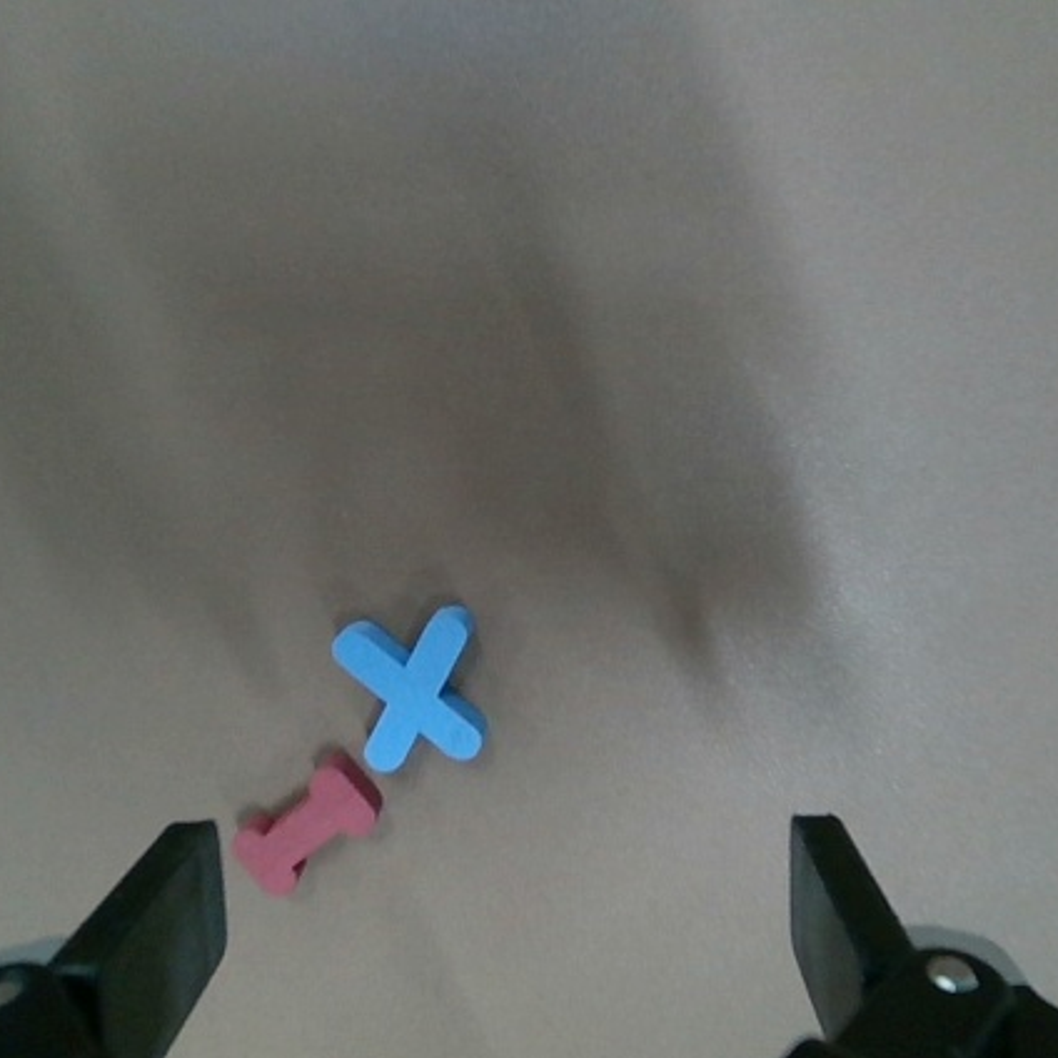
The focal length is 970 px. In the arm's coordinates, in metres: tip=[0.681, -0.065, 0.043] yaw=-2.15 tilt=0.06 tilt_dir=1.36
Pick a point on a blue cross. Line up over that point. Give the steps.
Blue cross: at (402, 677)
Spot straight below the gripper: (531, 729)
Offset right in the picture ≈ -0.025 m
Offset up in the picture ≈ 0.013 m
Picture right, in the arm's axes = (cos(yaw), sin(yaw)) = (cos(-2.15), sin(-2.15)) = (-0.547, -0.837)
Picture up, in the arm's axes = (-sin(yaw), cos(yaw)) = (0.837, -0.547)
Move = offset right × picture right + offset up × picture up = -0.025 × (-0.547, -0.837) + 0.013 × (0.837, -0.547) = (0.025, 0.014) m
Target = tip + move = (0.681, -0.065) + (0.025, 0.014) = (0.706, -0.051) m
Length of the move = √(0.025² + 0.014²) = 0.029 m
Lined up before the move (within 0.02 m)? 0.029 ≥ 0.02, so no
